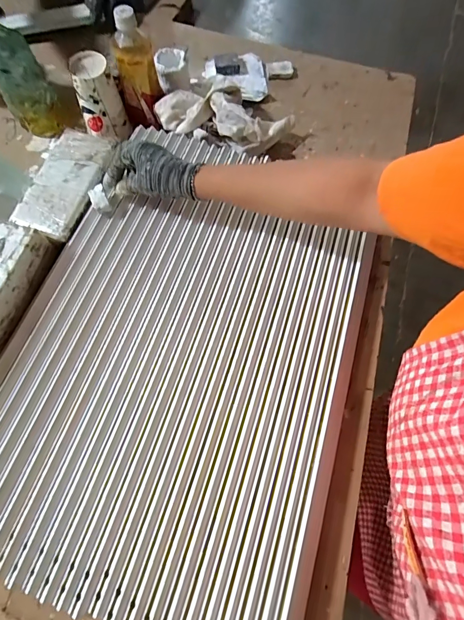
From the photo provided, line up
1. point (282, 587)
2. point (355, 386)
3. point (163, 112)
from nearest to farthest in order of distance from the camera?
point (282, 587) → point (355, 386) → point (163, 112)

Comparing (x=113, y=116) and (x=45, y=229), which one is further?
(x=113, y=116)

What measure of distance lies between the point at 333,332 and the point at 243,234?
21.0cm

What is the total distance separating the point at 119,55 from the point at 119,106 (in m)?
0.08

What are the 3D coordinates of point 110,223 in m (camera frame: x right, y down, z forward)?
(-0.190, -0.135, 0.542)

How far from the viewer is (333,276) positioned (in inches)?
21.11

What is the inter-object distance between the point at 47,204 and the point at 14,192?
132mm

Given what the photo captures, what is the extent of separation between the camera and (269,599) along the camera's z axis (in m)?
0.38

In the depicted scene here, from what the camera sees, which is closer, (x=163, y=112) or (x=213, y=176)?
(x=213, y=176)

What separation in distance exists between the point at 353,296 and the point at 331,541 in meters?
0.33

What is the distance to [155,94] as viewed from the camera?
0.61 metres

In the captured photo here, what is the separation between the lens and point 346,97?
2.349 feet

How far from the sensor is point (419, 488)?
0.695 ft

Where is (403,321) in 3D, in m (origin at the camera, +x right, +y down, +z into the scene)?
(0.719, 0.048, 1.454)

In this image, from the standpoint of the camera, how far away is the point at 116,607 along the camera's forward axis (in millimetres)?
356

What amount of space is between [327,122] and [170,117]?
12.22 inches

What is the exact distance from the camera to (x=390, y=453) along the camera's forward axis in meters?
0.24

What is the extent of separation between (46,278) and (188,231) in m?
0.22

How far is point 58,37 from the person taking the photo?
75.7cm

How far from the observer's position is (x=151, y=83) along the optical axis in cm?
60.1

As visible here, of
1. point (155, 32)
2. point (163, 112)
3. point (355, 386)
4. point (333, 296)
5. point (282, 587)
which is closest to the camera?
point (282, 587)

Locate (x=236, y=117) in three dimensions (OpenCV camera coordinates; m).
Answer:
(0.008, -0.327, 0.590)

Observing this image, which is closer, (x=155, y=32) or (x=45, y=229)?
(x=45, y=229)
